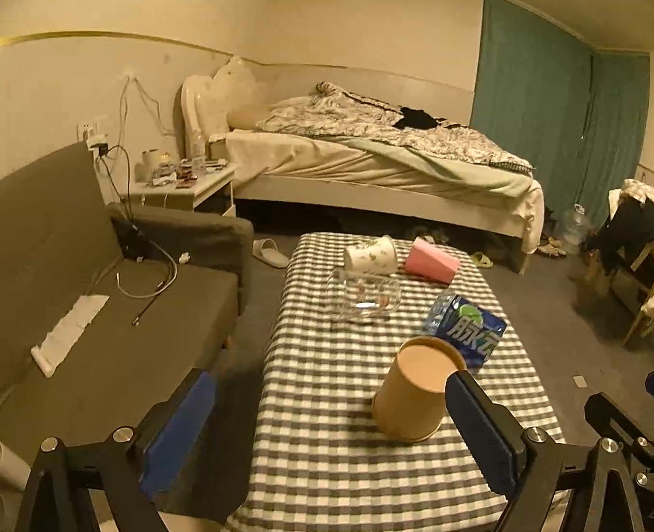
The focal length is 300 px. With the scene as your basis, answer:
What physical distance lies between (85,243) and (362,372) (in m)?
0.914

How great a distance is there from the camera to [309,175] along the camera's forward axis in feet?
5.001

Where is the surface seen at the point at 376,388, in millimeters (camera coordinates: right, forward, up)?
(60, 338, -148)

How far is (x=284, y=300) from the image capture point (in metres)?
0.468

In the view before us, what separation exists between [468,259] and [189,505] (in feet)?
3.064

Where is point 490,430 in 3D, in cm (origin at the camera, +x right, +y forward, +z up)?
(4.8, 6.8, -4.8)

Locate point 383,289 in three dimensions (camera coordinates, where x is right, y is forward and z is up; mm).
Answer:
(97, 505, -40)

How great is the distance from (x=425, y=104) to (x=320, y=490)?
3130 millimetres

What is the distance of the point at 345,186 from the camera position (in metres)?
1.526

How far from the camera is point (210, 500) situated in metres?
0.541

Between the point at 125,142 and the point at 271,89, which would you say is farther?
the point at 271,89

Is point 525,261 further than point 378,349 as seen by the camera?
Yes

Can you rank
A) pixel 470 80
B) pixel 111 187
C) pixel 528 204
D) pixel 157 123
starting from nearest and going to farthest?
pixel 111 187
pixel 157 123
pixel 528 204
pixel 470 80

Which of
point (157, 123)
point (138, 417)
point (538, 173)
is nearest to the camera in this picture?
point (138, 417)

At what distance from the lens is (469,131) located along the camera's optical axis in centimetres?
191.9

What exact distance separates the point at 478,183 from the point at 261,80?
89.12 inches

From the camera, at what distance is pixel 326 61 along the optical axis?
2419 millimetres

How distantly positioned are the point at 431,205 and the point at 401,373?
1434 millimetres

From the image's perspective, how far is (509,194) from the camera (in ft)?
4.538

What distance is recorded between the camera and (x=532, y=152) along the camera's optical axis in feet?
8.573

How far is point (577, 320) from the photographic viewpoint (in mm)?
1301

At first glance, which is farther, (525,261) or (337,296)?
(525,261)

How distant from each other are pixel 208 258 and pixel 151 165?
59.9cm
